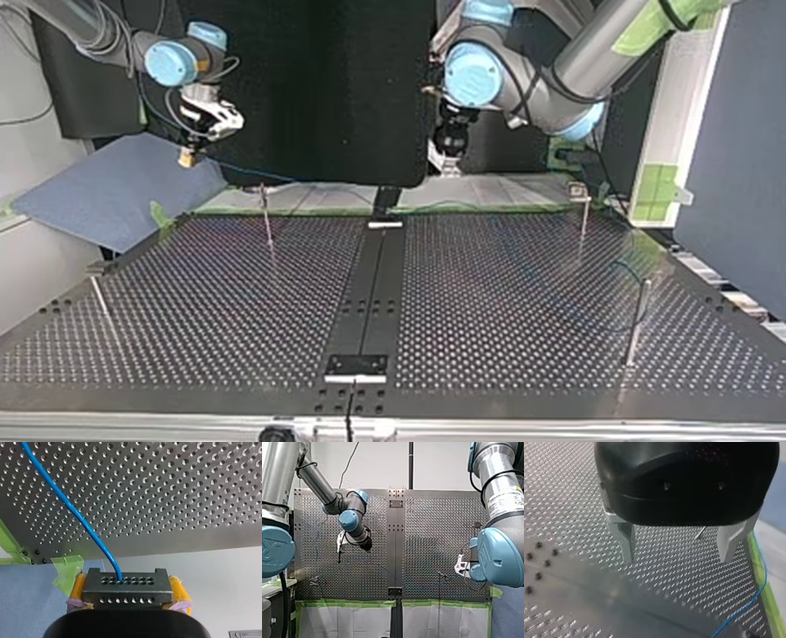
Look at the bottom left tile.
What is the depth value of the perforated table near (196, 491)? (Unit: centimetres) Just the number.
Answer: 39.1
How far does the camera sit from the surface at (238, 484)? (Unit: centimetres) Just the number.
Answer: 38.0
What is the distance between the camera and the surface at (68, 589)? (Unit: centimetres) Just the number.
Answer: 52.0
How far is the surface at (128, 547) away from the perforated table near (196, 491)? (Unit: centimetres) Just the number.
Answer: 17.6
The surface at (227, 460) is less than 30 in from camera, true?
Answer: yes
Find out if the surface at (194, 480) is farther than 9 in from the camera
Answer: yes
